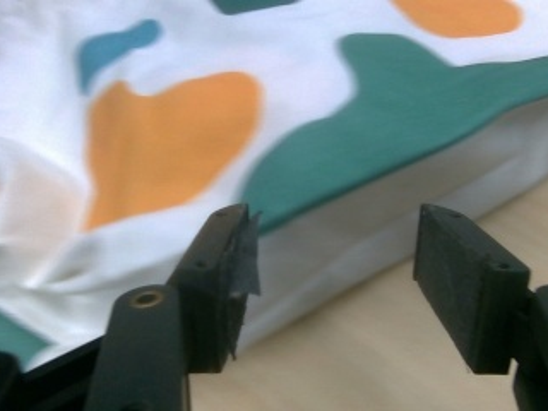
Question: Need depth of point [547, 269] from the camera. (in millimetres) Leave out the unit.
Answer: 166

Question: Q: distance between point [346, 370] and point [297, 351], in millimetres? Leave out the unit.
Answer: 23

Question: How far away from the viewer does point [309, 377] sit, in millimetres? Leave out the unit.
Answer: 161

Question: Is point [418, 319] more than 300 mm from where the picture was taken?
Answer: no

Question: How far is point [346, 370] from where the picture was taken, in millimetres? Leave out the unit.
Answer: 160

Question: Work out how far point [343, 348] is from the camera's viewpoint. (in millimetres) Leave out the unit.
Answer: 165

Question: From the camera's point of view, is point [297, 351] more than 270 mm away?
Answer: no

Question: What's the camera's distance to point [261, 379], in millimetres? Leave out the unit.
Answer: 163

